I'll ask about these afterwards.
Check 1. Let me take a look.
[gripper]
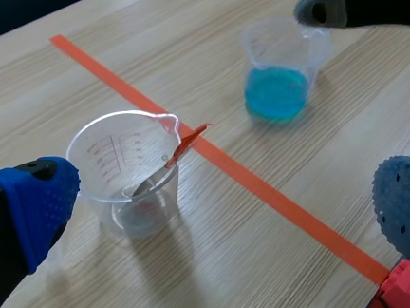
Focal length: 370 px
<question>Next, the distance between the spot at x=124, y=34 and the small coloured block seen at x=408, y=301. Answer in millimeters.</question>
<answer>497</answer>
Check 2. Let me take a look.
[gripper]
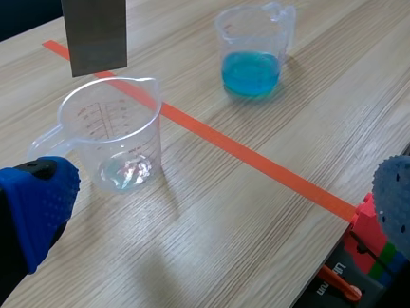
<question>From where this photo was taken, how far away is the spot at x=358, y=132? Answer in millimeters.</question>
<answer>430</answer>
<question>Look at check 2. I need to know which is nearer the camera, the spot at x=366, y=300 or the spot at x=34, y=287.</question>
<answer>spot at x=34, y=287</answer>
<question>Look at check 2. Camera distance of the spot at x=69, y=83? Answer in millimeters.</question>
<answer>523</answer>
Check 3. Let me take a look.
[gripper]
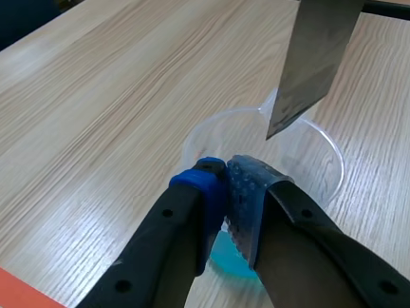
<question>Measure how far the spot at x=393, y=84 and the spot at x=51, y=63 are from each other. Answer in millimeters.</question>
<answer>408</answer>
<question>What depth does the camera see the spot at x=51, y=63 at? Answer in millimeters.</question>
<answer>469</answer>
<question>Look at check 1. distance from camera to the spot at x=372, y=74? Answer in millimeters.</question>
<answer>502</answer>
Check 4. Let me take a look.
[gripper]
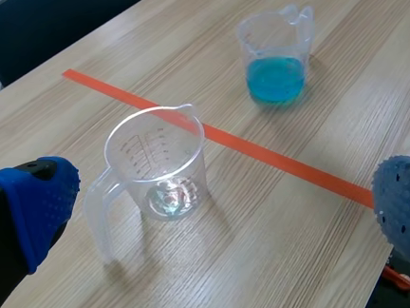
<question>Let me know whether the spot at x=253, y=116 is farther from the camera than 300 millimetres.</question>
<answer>yes</answer>
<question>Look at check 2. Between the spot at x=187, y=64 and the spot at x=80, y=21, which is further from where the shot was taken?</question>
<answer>spot at x=187, y=64</answer>
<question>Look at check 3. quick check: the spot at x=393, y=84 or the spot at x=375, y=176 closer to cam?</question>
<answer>spot at x=375, y=176</answer>
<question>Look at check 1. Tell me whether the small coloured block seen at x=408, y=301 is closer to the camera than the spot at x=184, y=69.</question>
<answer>yes</answer>
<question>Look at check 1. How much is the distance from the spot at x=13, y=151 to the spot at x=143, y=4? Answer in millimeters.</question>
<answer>351</answer>
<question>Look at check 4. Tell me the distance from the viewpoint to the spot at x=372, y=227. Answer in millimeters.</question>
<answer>346</answer>
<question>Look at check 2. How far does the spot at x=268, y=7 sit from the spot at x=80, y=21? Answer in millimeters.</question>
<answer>301</answer>
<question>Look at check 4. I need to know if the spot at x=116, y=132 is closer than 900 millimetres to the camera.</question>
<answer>yes</answer>
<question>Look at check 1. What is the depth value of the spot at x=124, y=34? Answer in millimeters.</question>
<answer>571</answer>
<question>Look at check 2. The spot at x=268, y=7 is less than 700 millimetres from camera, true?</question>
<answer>yes</answer>
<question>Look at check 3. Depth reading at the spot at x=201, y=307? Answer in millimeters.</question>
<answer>245</answer>
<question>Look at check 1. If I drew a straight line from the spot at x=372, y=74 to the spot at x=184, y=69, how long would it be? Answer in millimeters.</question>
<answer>252</answer>
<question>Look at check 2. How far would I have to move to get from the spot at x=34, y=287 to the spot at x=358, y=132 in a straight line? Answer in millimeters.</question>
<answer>367</answer>
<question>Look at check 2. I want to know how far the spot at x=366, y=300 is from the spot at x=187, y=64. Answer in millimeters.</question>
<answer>413</answer>
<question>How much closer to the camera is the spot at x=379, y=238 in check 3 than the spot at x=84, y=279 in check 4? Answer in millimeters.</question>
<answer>72</answer>
